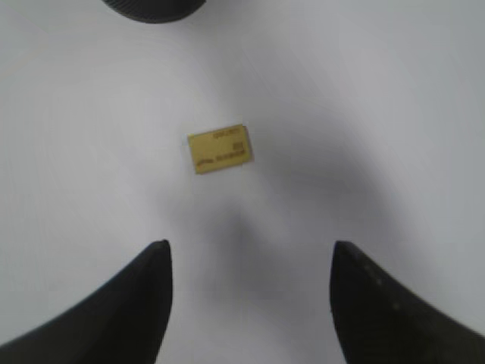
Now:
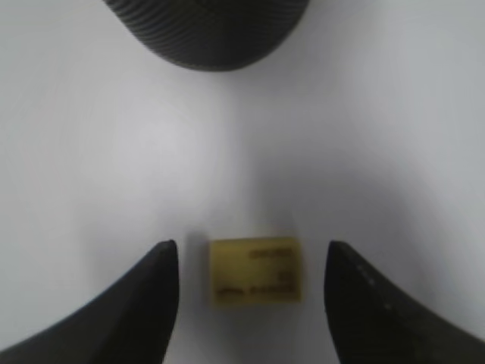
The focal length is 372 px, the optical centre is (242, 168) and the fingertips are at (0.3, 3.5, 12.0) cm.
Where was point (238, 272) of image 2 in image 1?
[208, 149]
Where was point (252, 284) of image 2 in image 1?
[218, 154]
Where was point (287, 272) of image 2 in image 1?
[238, 143]
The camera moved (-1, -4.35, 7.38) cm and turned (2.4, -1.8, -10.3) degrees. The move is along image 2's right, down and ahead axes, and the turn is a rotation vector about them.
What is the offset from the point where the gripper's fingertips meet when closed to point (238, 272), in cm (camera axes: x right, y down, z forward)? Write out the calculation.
In image 1: (208, 149)
Lens distortion: small
Without the rotation = (208, 149) rotated by (-2.4, 1.8, 10.3) degrees = (222, 160)
Shift in y = 160 − 272 = -112 px
Pixels from centre = 160 − 168 = -8 px
Depth = (focal length × move down − pixels from centre × move ahead) / shift = (372 × (-4.35) − (-8) × 7.38) / (-112) = (-1618.2 − (-59.04)) / (-112) = -1559.16 / (-112) = 13.9 cm
Right of the camera = (x − centre x) × depth / focal length = (238 − 242) × 13.9 / 372 = -0.1 cm
Down from the camera = (y − centre y) × depth / focal length = (272 − 168) × 13.9 / 372 = 3.9 cm
From the fingertips = (right, down, depth) − fingertips = (-0.1, 3.9, 13.9) − (0.3, 3.5, 12.0) = (-0.4, 0.4, 1.9) cm
Would closing now pinch that exact spot? no
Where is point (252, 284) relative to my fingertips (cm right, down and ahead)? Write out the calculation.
In image 1: (218, 154)
Lens distortion: small
Without the rotation = (218, 154) rotated by (-2.4, 1.8, 10.3) degrees = (231, 167)
Shift in y = 167 − 284 = -117 px
Pixels from centre = 167 − 168 = -1 px
Depth = (focal length × move down − pixels from centre × move ahead) / shift = (372 × (-4.35) − (-1) × 7.38) / (-117) = (-1618.2 − (-7.38)) / (-117) = -1610.82 / (-117) = 13.8 cm
Right of the camera = (x − centre x) × depth / focal length = (252 − 242) × 13.8 / 372 = 0.4 cm
Down from the camera = (y − centre y) × depth / focal length = (284 − 168) × 13.8 / 372 = 4.3 cm
From the fingertips = (right, down, depth) − fingertips = (0.4, 4.3, 13.8) − (0.3, 3.5, 12.0) = (0.1, 0.8, 1.8) cm
Would closing now pinch that exact spot? maybe
